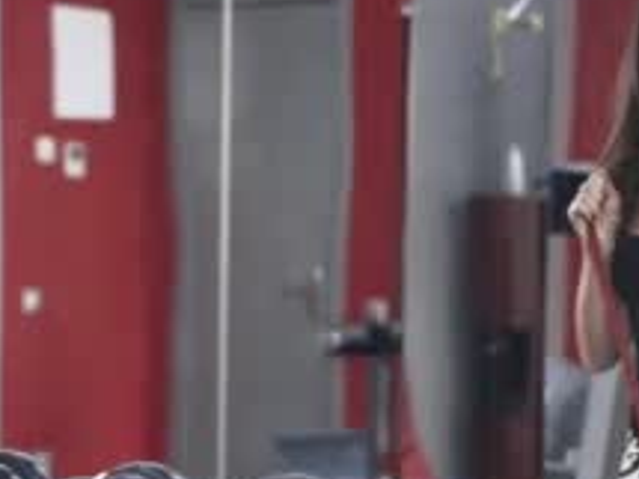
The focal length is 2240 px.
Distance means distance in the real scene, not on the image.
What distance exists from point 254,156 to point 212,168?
5.3 inches

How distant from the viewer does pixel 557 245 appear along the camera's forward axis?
423 centimetres

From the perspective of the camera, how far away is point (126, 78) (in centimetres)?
568

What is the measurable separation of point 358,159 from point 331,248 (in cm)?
23

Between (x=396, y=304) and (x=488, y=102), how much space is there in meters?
1.52

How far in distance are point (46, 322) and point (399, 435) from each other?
1.28 metres

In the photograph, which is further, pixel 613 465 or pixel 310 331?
pixel 310 331

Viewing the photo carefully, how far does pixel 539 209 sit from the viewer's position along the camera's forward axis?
3.82m

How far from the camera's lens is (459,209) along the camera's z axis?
3.86 m

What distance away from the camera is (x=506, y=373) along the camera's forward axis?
3933mm

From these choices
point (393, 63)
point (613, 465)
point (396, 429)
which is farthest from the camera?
point (393, 63)

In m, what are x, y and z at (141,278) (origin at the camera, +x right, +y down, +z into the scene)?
(-0.46, 0.10, 5.74)

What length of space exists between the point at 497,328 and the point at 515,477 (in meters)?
0.27

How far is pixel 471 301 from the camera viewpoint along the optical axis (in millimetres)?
3936

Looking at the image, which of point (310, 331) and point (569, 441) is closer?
point (569, 441)

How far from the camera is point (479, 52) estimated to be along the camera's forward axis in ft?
12.4

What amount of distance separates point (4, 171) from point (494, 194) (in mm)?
1765

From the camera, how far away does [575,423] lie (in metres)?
4.17

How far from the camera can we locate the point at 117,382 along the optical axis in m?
5.66

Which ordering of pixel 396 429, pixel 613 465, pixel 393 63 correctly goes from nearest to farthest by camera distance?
pixel 613 465, pixel 396 429, pixel 393 63

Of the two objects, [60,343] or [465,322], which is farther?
[60,343]

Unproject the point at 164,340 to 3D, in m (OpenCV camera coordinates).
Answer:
(-0.40, 0.26, 5.76)

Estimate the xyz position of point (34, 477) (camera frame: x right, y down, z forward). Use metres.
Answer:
(-0.29, 0.24, 2.29)
